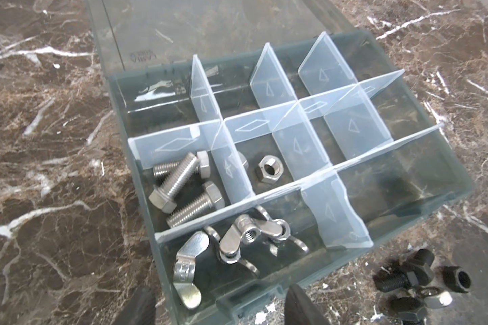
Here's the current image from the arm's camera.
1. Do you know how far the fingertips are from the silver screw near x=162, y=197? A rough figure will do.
10 cm
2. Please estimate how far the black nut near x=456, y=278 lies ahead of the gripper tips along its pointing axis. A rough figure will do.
9 cm
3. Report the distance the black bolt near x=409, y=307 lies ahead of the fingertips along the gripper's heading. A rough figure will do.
6 cm
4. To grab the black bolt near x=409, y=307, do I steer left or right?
Right
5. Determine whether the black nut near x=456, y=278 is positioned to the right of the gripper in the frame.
Yes
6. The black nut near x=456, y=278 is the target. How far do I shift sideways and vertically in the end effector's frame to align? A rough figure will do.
24 cm right, 10 cm down
